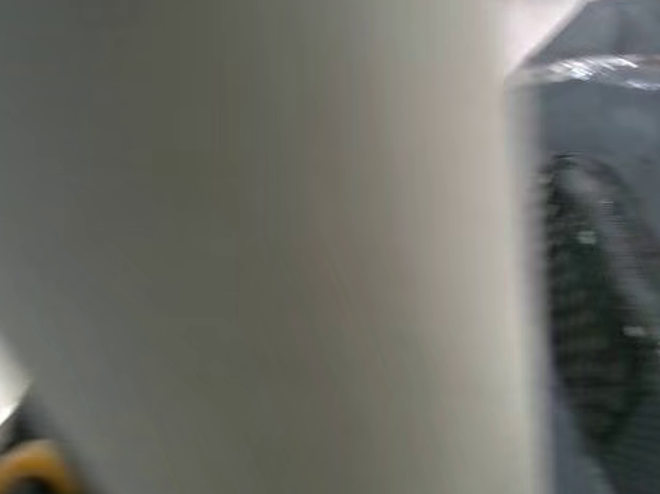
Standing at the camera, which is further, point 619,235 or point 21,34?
point 619,235

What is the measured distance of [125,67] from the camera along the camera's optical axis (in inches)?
1.50

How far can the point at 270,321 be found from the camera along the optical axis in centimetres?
5.4

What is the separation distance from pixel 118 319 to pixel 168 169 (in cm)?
1.6

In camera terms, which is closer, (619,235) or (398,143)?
(398,143)

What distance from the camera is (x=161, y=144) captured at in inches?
1.64

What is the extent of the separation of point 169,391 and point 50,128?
0.025 metres

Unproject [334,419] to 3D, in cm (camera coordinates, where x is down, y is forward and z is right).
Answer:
(1.7, 5.7, 0.0)

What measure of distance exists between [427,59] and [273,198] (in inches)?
0.65

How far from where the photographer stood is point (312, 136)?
0.043m

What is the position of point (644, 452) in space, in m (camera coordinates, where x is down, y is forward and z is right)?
(0.024, 0.067, 0.037)

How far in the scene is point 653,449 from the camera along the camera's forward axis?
6.6 centimetres

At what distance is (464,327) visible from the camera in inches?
2.19

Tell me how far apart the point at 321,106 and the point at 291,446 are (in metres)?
0.036

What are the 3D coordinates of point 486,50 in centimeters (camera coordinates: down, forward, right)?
(-1.6, 4.5, 1.3)

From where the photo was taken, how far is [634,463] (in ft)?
0.226

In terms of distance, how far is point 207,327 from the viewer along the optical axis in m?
0.051

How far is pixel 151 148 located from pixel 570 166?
0.223 feet

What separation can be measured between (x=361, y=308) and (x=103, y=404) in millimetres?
26

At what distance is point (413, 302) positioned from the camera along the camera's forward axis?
0.179 ft

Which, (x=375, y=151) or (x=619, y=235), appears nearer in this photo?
(x=375, y=151)
